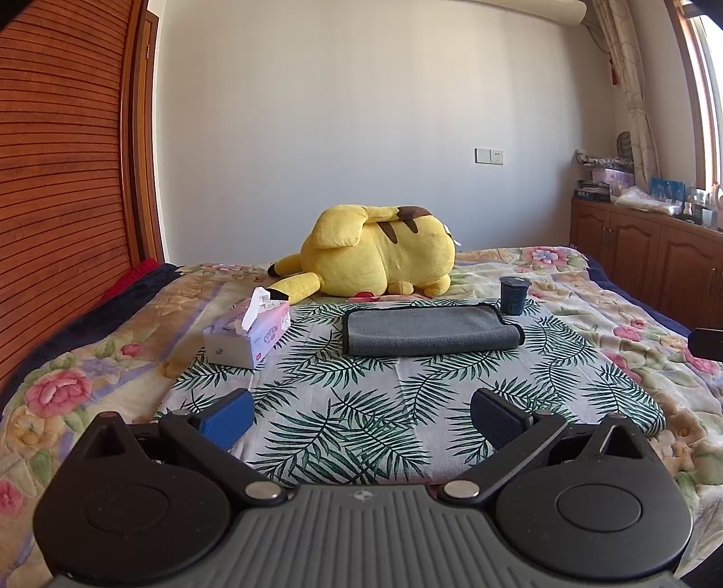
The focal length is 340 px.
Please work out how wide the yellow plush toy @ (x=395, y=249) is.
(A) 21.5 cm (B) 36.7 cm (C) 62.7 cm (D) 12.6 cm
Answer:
A
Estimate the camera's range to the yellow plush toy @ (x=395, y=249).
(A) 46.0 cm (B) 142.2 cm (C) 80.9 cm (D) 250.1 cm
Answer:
C
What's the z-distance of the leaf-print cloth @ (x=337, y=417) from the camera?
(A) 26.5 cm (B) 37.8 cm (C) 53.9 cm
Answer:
B
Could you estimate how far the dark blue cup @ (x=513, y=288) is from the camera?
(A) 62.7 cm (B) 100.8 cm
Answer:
A
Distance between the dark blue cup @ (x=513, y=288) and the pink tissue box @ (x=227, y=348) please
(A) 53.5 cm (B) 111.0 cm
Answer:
A
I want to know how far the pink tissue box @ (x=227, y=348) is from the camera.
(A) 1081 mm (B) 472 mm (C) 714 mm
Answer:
B
